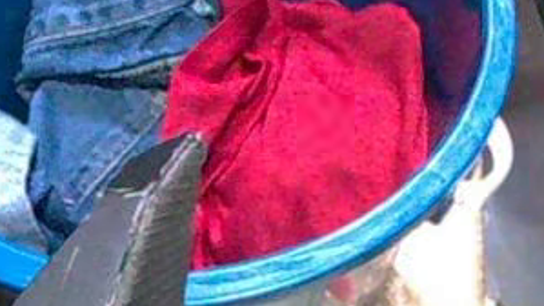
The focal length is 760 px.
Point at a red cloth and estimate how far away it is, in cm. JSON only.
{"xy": [302, 91], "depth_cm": 47.3}
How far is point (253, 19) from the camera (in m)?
0.502
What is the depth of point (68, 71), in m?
0.452
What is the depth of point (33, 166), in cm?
39.5
